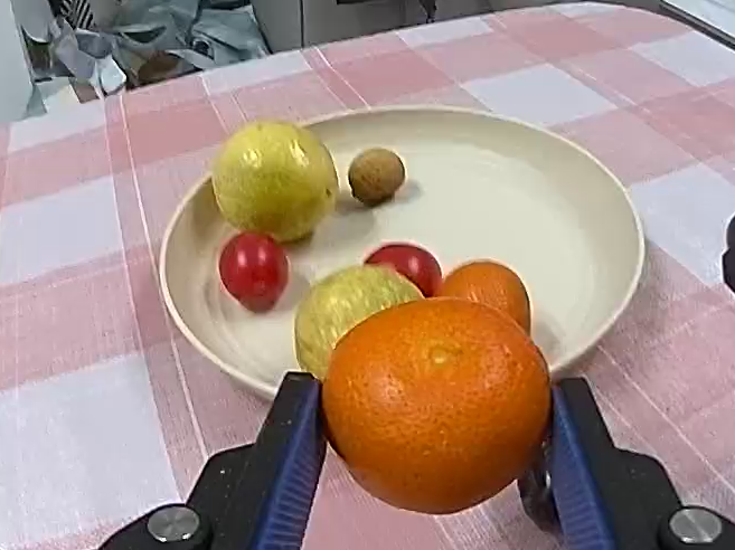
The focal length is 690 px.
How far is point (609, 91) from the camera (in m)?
0.44
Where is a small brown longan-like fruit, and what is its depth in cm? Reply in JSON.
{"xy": [375, 177], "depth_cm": 31.9}
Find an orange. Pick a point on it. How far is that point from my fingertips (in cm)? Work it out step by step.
Where the fingertips would meet: at (434, 396), depth ≈ 13.1 cm
Orange: at (437, 394), depth ≈ 10.5 cm
Forward = object depth - fingertip depth = 10.5 - 13.1 = -2.6 cm
Right of the fingertips ≈ 0.1 cm
Down from the fingertips ≈ -0.7 cm
Distance = sqrt(forward^2 + right^2 + down^2) = sqrt((-2.6)^2 + 0.1^2 + (-0.7)^2) = 2.7 cm
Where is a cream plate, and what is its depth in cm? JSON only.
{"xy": [493, 187], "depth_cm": 33.7}
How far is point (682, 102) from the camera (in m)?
0.42
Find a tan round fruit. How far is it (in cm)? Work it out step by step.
Pixel: (356, 293)
Opposite edges: (295, 350), (393, 270)
Span in the image = sqrt((393 - 295)^2 + (350 - 270)^2) = 127 px
Actual span ≈ 4.0 cm
Depth = focal length * actual span / span in the image = 690 * 4.0 / 127 = 21.7 cm
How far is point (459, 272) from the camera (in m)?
0.23
